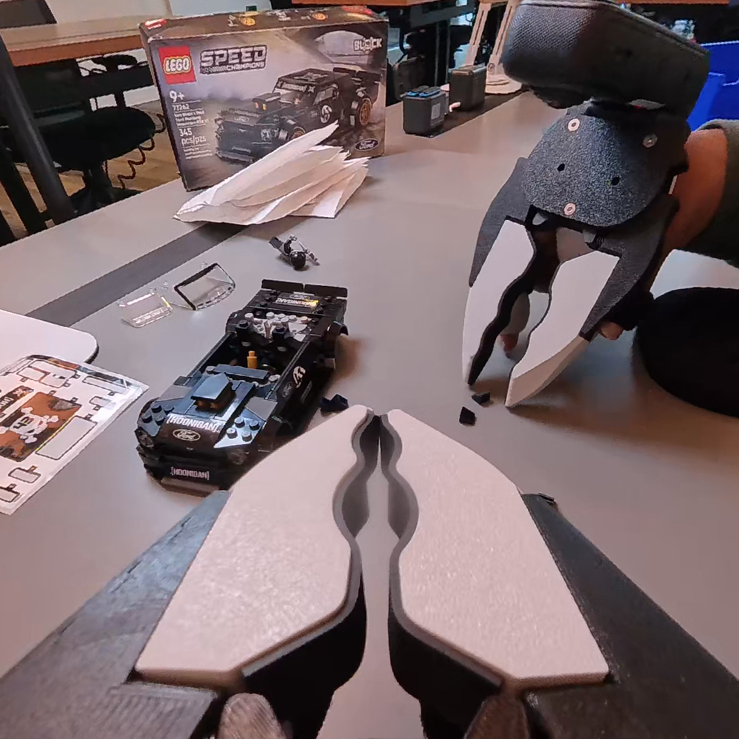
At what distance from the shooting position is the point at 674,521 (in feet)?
0.703

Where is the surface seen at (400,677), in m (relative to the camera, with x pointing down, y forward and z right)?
(0.048, 0.068, 0.005)

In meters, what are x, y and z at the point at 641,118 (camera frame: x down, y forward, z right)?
(-0.113, 0.249, 0.129)

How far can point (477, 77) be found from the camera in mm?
970

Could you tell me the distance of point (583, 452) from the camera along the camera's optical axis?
25.3cm

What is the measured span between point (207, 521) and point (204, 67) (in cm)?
60.4

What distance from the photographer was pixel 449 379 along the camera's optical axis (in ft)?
1.025

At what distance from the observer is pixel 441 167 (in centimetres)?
67.5

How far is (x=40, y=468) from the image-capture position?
0.263 meters

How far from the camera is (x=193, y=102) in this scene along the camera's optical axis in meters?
0.585

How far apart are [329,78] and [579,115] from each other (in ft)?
1.449

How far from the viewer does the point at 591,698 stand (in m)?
0.054

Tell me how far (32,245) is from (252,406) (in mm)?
399

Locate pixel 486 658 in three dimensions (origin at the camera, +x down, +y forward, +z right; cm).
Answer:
(3.9, 5.9, 1.6)

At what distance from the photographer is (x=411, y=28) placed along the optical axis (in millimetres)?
3111
